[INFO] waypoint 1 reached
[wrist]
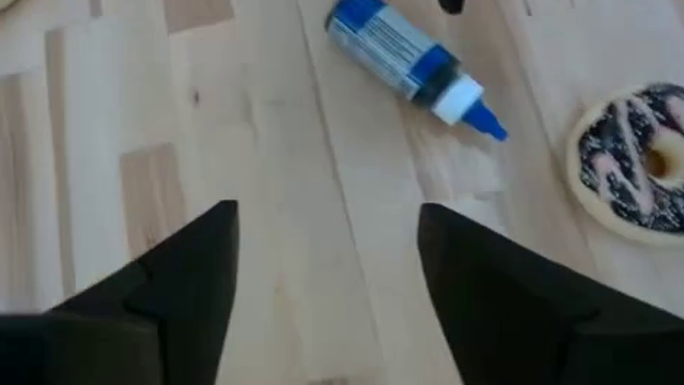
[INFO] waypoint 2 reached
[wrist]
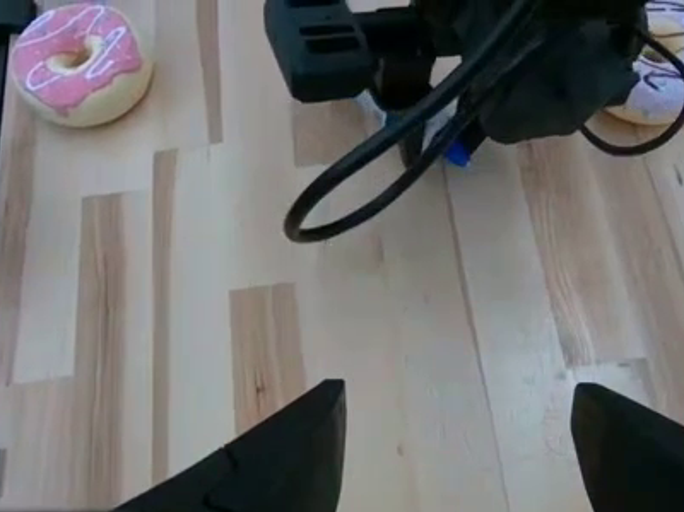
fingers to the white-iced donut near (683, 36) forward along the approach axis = 10.6 inches
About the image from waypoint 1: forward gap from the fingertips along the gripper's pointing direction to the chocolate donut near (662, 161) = 5.0 inches
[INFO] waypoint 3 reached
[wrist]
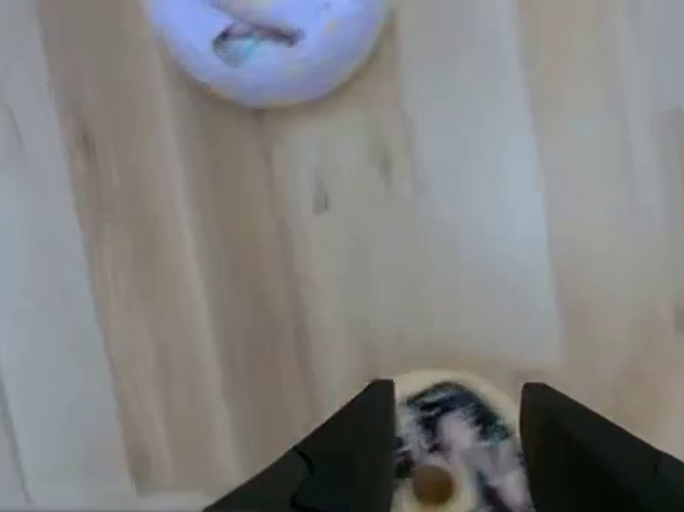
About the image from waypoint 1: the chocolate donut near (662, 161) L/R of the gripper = right
